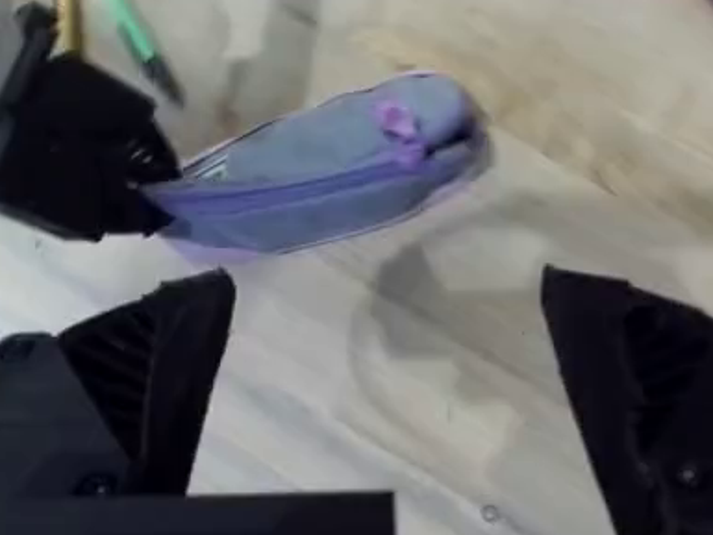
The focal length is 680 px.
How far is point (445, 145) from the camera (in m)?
0.366
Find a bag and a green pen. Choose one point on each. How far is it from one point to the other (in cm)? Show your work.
Bag: pixel (341, 167), depth ≈ 36.5 cm
Green pen: pixel (143, 50), depth ≈ 46.3 cm
Difference across the image ≈ 16.8 cm
Depth difference = 46.3 − 36.5 = 9.8 cm
Total distance = √(difference across the image² + depth difference²) = √(16.8² + 9.8²) = 19.4 cm
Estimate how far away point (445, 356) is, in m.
0.458
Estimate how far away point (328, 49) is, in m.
0.458
